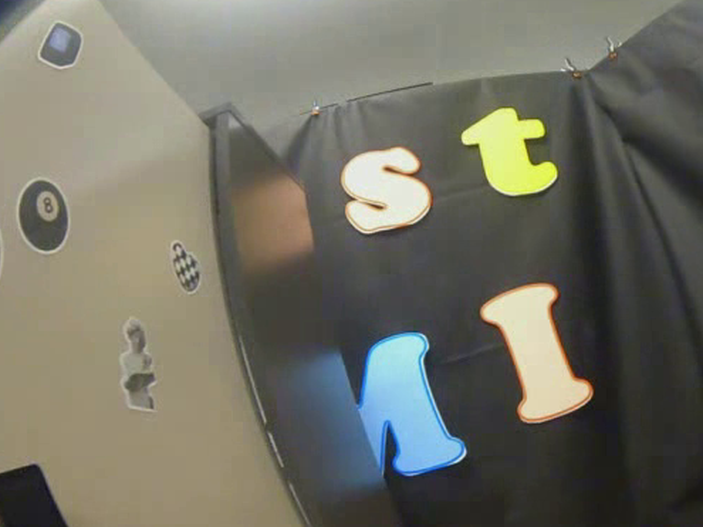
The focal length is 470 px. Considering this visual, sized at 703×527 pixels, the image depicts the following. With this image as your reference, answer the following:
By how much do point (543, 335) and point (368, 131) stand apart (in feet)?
2.25

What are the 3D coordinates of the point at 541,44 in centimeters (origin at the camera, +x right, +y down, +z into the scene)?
(47.6, -79.0, 117.3)

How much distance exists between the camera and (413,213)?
3.218ft

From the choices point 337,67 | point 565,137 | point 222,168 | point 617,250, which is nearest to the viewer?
point 222,168

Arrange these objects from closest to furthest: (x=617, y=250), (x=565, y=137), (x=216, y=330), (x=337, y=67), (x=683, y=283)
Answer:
(x=216, y=330) → (x=683, y=283) → (x=617, y=250) → (x=565, y=137) → (x=337, y=67)

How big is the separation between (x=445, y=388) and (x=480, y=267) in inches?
11.33

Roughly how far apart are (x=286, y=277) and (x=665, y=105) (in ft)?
2.69

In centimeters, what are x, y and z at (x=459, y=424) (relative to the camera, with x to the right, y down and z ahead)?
(19.5, 34.3, 79.3)

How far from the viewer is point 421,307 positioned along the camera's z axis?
2.931 ft

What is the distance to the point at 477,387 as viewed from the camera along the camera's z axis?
81.2 centimetres

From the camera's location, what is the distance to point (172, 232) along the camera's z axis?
35.0 centimetres

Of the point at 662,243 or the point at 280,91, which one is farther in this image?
the point at 280,91

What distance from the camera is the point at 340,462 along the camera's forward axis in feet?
1.58

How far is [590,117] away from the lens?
96.2cm

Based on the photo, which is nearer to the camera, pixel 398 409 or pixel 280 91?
pixel 398 409

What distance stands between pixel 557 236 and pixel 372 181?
0.43 meters

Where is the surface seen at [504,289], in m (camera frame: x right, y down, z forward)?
(0.306, 0.055, 0.876)

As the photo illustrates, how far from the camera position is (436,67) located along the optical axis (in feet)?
4.20

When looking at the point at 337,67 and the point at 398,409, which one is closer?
the point at 398,409

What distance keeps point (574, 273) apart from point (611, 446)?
16.47 inches

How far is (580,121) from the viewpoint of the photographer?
98.9cm

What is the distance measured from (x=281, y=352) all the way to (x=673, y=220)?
29.35 inches

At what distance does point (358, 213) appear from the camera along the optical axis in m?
0.99
